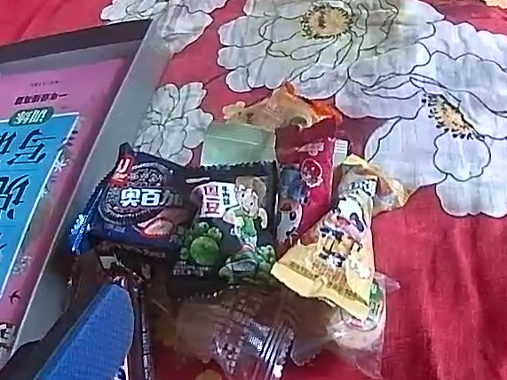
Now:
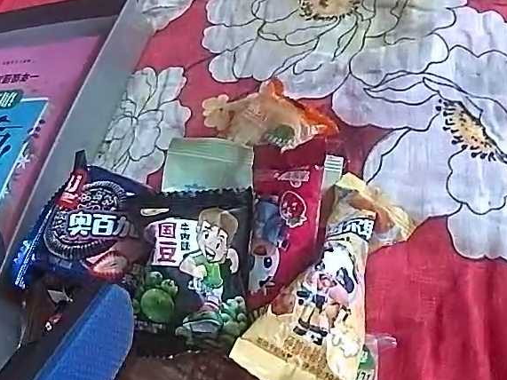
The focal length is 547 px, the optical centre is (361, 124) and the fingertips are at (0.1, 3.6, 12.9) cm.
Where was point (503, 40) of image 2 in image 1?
[476, 45]
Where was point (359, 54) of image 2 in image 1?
[355, 63]
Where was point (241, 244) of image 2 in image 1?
[269, 205]
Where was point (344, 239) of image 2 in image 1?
[353, 193]
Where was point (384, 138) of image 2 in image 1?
[380, 126]
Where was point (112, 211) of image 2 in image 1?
[157, 186]
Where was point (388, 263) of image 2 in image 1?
[388, 226]
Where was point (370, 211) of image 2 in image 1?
[373, 176]
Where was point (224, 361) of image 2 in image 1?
[260, 294]
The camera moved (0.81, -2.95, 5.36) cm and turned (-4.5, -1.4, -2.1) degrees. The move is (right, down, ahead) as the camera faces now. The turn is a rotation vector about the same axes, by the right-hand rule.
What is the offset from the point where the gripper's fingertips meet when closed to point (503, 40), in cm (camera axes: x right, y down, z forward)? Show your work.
Same point in image 1: (476, 45)
Lens distortion: small
Without the rotation = (476, 45) rotated by (4.5, 1.4, 2.1) degrees = (495, 5)
Parallax in y = 5 − 40 = -35 px
Pixels from centre = 5 − 124 = -119 px
Depth = (focal length × move down − pixels from centre × move ahead) ÷ parallax = (547 × (-2.95) − (-119) × 5.36) ÷ (-35) = (-1613.65 − (-637.84)) ÷ (-35) = -975.81 ÷ (-35) = 27.9 cm
Right of the camera ≈ 7.5 cm
Down from the camera ≈ -4.4 cm
Offset = (right, down, depth) − fingertips = (7.5, -4.4, 27.9) − (0.1, 3.6, 12.9) = (7.4, -8.0, 15.0) cm
Between the fingers? no
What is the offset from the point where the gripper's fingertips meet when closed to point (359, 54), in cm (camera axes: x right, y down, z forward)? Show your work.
Same point in image 1: (355, 63)
Lens distortion: small
Without the rotation = (355, 63) rotated by (4.5, 1.4, 2.1) degrees = (371, 19)
Parallax in y = 19 − 54 = -35 px
Pixels from centre = 19 − 124 = -105 px
Depth = (focal length × move down − pixels from centre × move ahead) ÷ parallax = (547 × (-2.95) − (-105) × 5.36) ÷ (-35) = (-1613.65 − (-562.8)) ÷ (-35) = -1050.85 ÷ (-35) = 30.0 cm
Right of the camera = (x − centre x) × depth ÷ focal length = (359 − 361) × 30.0 ÷ 547 = -0.1 cm
Down from the camera = (y − centre y) × depth ÷ focal length = (54 − 124) × 30.0 ÷ 547 = -3.8 cm
Offset = (right, down, depth) − fingertips = (-0.1, -3.8, 30.0) − (0.1, 3.6, 12.9) = (-0.2, -7.4, 17.1) cm
Between the fingers? no
